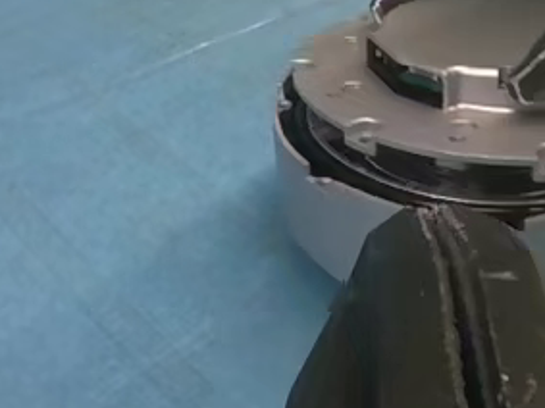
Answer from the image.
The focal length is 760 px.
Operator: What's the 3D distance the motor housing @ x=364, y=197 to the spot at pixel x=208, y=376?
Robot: 2 in.
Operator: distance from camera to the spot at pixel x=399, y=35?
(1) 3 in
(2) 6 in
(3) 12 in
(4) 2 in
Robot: 2
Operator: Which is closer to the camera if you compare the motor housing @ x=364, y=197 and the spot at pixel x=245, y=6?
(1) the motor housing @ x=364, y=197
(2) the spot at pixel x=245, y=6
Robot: 1
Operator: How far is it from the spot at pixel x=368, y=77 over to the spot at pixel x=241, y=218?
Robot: 2 in.
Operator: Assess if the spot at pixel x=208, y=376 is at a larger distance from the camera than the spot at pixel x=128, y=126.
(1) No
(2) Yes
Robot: 1
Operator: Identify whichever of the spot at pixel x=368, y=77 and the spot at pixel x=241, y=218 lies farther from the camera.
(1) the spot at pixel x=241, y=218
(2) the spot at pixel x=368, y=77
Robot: 1
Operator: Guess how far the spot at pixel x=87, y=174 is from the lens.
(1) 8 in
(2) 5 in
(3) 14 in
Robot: 1
